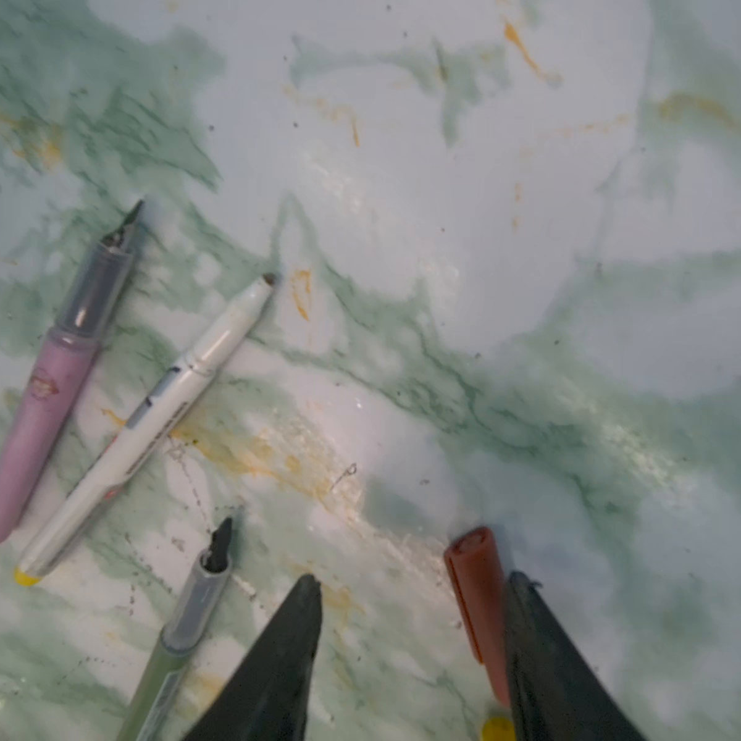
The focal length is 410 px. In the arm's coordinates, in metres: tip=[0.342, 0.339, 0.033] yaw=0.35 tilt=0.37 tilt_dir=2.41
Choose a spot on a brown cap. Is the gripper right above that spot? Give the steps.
Brown cap: pixel (472, 557)
Where the gripper would land: (417, 546)
Offset right in the picture ≈ 0.014 m
Offset up in the picture ≈ 0.004 m
Picture right, in the arm's axes = (cos(yaw), sin(yaw)) = (cos(0.35), sin(0.35)) = (0.939, 0.343)
Picture up, in the arm's axes = (-sin(yaw), cos(yaw)) = (-0.343, 0.939)
Move = offset right × picture right + offset up × picture up = 0.014 × (0.939, 0.343) + 0.004 × (-0.343, 0.939) = (0.012, 0.009) m
Goal = tip + move = (0.342, 0.339) + (0.012, 0.009) = (0.354, 0.348) m
Distance to move = √(0.012² + 0.009²) = 0.015 m
Lined up (within 0.02 m)? 0.015 < 0.02, so yes
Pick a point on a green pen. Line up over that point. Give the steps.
Green pen: pixel (180, 634)
Where the gripper would land: (417, 546)
Offset right in the picture ≈ -0.071 m
Offset up in the picture ≈ -0.029 m
Picture right, in the arm's axes = (cos(yaw), sin(yaw)) = (cos(0.35), sin(0.35)) = (0.939, 0.343)
Picture up, in the arm's axes = (-sin(yaw), cos(yaw)) = (-0.343, 0.939)
Move = offset right × picture right + offset up × picture up = -0.071 × (0.939, 0.343) + (-0.029) × (-0.343, 0.939) = (-0.057, -0.052) m
Goal = tip + move = (0.342, 0.339) + (-0.057, -0.052) = (0.285, 0.287) m
Distance to move = √((-0.057)² + (-0.052)²) = 0.077 m
Already lined up (within 0.02 m)? 0.077 ≥ 0.02, so no
